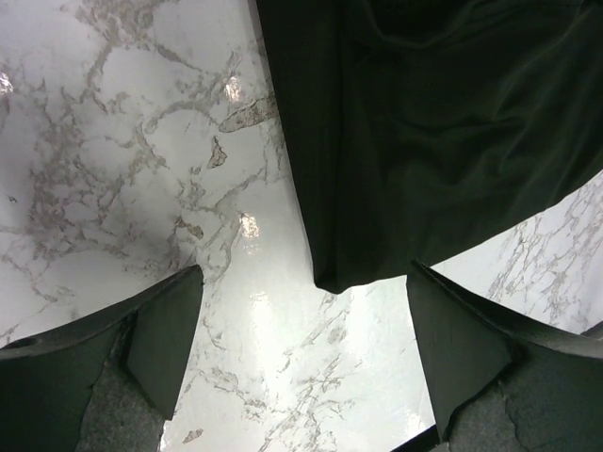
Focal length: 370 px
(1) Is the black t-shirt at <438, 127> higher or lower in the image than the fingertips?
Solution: higher
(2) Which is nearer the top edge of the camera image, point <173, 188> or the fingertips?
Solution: point <173, 188>
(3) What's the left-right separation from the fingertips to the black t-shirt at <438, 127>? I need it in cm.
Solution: right 5.9
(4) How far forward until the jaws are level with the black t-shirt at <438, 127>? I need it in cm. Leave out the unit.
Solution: 5.4
